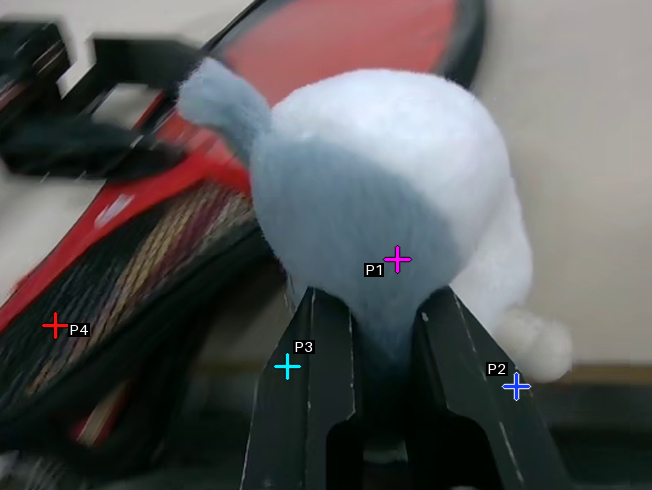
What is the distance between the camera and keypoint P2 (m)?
~0.063 m.
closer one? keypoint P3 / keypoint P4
Keypoint P3.
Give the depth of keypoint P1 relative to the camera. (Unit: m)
~0.072 m.
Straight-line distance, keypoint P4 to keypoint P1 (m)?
~0.161 m.
